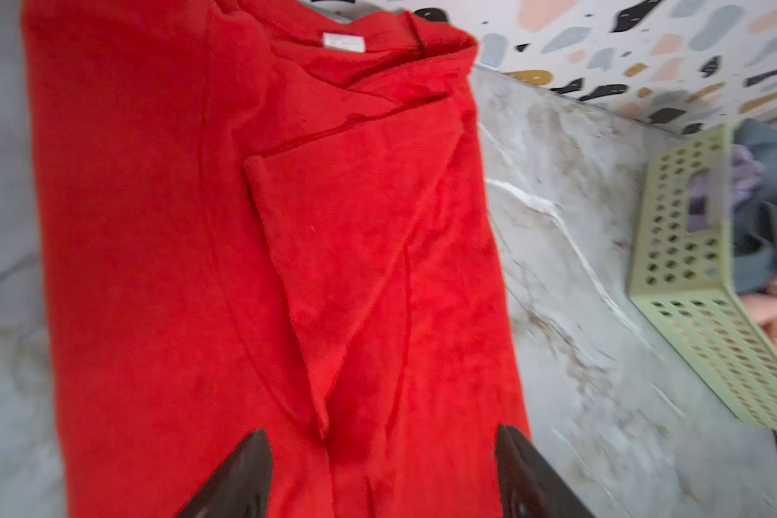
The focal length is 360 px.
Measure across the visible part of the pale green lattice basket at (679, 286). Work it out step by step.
Physical size ≈ 30.4 cm
Edge pixels: (658, 157), (771, 428)
Size in the image = √((771 - 658)² + (428 - 157)²) = 294 px
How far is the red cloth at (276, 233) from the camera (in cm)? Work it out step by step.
Physical size ≈ 23.5 cm
Edge pixels: (43, 252), (487, 216)
Size in the image = √((487 - 43)² + (252 - 216)²) = 445 px
Distance from the camera = focal length · physical size / size in the image = 360 · 23.5 / 445 = 19.0 cm
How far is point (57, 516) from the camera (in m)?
0.131
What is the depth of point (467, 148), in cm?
26.2
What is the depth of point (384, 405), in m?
0.199
